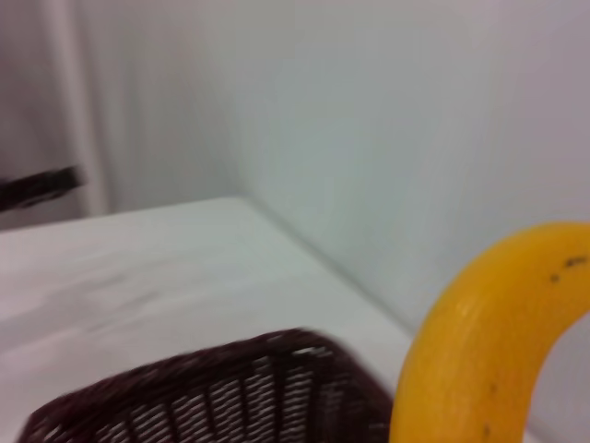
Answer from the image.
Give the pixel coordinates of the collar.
collar not found

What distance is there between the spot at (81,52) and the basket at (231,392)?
around 104.9 centimeters

